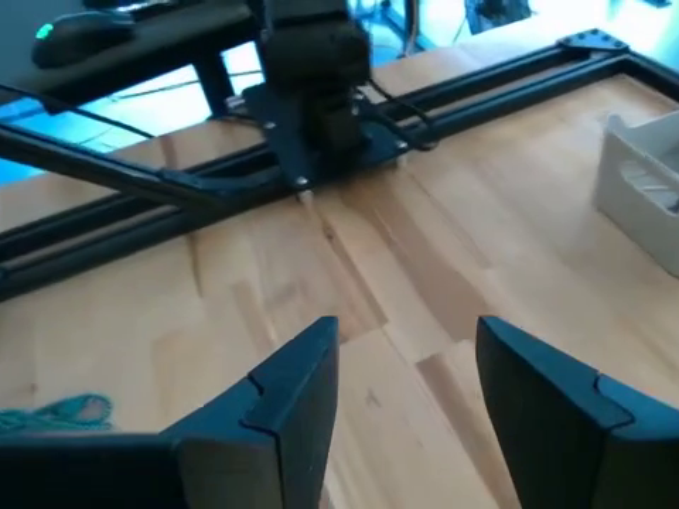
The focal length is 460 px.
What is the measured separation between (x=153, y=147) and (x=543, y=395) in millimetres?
566

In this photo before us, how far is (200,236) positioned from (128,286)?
2.99 inches

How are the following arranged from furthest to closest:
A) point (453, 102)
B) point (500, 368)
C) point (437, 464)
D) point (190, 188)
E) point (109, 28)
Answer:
point (109, 28) > point (453, 102) > point (190, 188) > point (437, 464) > point (500, 368)

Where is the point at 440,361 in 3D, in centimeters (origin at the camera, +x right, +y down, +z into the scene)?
(7.2, 7.6, 32.2)

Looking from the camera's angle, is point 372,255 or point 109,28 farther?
point 109,28

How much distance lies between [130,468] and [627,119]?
564 mm

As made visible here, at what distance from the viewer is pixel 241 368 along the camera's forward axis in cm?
34.4

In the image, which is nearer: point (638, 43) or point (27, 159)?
point (27, 159)

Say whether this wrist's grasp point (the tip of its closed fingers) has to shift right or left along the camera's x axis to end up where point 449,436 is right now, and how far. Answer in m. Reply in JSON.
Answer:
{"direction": "right", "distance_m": 0.052}

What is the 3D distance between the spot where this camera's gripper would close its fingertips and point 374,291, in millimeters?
263

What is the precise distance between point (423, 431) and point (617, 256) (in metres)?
0.216

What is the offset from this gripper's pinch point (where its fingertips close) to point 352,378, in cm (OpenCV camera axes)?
(-0.8, 6.9, 21.6)

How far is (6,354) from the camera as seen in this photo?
38.6cm

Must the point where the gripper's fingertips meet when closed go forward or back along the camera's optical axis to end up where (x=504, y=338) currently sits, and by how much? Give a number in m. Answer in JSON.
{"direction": "back", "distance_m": 0.021}

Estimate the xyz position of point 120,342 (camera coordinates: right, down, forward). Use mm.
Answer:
(-173, 70, 375)

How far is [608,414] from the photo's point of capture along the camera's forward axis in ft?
0.193

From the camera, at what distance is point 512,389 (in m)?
0.082

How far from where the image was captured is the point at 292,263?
40.4cm

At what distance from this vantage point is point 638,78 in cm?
50.7

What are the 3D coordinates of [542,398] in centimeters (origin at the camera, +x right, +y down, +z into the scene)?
(3.2, 2.3, 7.1)

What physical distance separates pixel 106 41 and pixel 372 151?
395 mm

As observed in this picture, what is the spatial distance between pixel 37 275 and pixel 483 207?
1.330 ft

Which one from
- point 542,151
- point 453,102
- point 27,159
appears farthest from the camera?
point 453,102

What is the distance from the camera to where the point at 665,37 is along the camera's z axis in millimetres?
554

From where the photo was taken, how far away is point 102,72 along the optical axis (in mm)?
600

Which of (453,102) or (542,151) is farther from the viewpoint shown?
(453,102)

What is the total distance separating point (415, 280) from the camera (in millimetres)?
372
